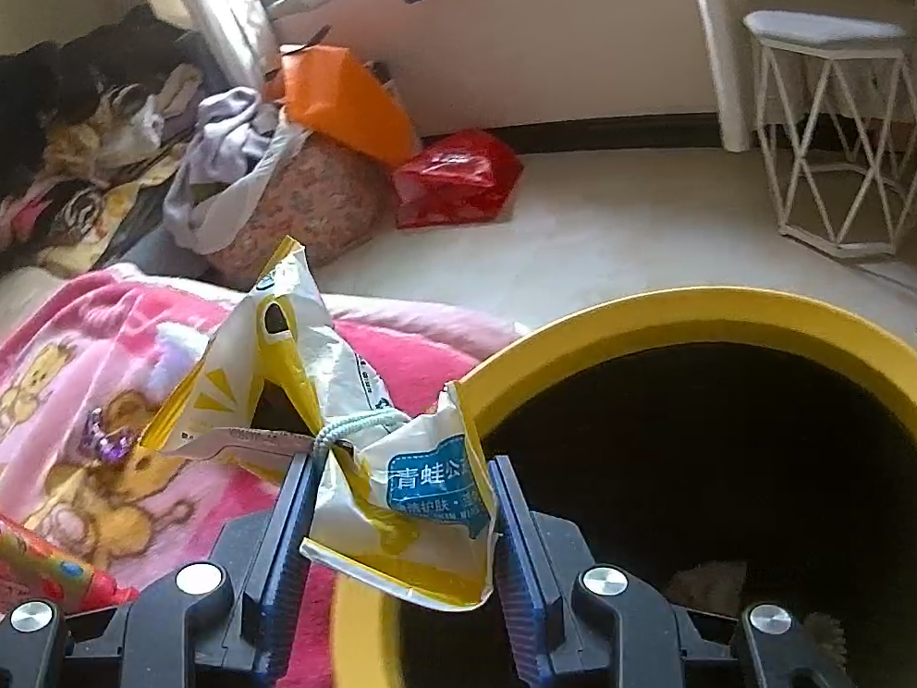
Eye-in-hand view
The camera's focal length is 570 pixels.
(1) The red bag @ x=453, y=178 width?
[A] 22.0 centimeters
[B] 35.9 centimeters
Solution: B
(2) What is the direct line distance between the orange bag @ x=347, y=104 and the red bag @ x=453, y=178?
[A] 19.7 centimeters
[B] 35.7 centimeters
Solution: B
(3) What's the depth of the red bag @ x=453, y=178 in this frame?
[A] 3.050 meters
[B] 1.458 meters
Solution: B
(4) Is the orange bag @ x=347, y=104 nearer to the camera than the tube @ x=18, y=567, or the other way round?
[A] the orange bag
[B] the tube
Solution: B
